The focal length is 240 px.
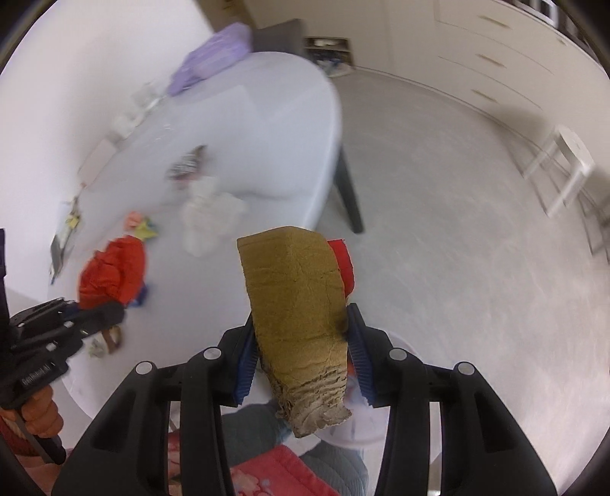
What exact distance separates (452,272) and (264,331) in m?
1.006

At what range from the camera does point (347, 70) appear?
1.605 m

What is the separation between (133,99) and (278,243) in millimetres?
999

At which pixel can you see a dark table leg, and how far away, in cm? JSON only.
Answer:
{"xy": [349, 190], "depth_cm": 74.7}

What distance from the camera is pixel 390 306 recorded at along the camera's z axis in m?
0.891

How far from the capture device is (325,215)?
1126 mm

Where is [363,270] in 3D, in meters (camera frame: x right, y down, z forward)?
(0.253, 0.079, 0.979)

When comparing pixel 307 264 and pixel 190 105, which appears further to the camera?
pixel 190 105

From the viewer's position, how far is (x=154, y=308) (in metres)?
0.284

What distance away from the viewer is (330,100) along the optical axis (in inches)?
13.61

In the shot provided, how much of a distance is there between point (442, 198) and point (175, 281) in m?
1.149

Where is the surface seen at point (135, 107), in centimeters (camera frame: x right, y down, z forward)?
(-67.2, -57.3, 61.6)

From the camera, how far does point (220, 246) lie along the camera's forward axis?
28.7 centimetres

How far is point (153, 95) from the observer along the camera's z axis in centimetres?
61.8

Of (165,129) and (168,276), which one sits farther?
(165,129)

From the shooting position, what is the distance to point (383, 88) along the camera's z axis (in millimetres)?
1414

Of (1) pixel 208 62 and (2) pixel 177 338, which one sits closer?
(2) pixel 177 338

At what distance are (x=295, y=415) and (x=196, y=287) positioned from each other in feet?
0.759

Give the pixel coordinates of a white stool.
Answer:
(574, 145)
